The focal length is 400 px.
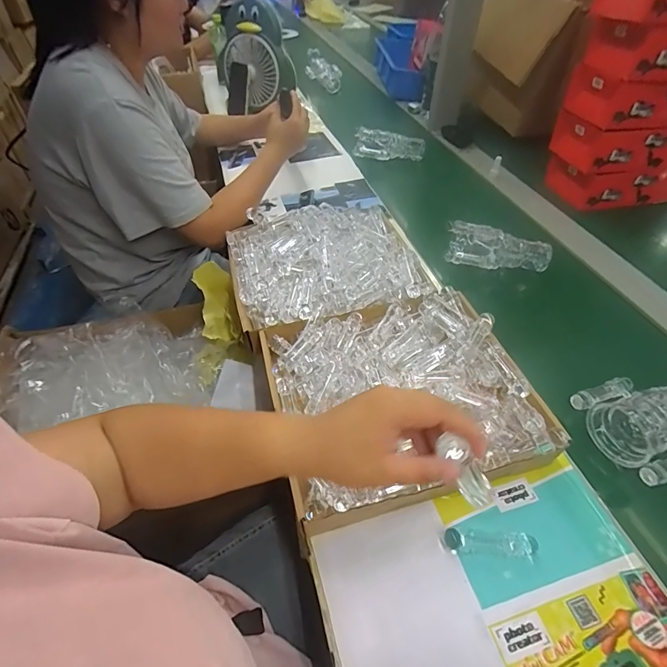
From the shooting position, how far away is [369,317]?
0.594m

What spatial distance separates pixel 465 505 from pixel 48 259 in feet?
7.455

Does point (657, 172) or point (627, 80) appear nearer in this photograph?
point (627, 80)

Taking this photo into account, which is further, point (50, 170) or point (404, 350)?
point (50, 170)

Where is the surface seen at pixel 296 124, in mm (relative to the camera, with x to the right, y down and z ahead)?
(-79, -442, 838)

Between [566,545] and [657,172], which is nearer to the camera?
[566,545]

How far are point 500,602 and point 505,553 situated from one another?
4.5 centimetres

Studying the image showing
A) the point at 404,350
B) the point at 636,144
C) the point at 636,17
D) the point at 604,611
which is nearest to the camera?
the point at 604,611

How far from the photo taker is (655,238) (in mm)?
1032

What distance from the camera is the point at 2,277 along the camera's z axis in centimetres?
176.1

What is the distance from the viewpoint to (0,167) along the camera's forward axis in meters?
1.892

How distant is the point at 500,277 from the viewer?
778mm

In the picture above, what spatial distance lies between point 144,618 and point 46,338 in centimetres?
68.1

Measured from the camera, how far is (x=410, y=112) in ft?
4.380

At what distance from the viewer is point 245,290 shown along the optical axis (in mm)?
605

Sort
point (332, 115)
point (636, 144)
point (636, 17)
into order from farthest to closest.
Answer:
1. point (332, 115)
2. point (636, 144)
3. point (636, 17)

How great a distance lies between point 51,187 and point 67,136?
0.414ft

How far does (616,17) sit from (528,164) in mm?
496

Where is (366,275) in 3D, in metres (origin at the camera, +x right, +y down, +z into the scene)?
(0.051, -0.090, 0.612)

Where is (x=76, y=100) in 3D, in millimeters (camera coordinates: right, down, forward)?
(-420, -382, 648)

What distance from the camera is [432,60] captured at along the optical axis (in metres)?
1.190

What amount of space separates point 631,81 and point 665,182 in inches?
11.87

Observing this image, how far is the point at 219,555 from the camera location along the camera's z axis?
0.523 metres
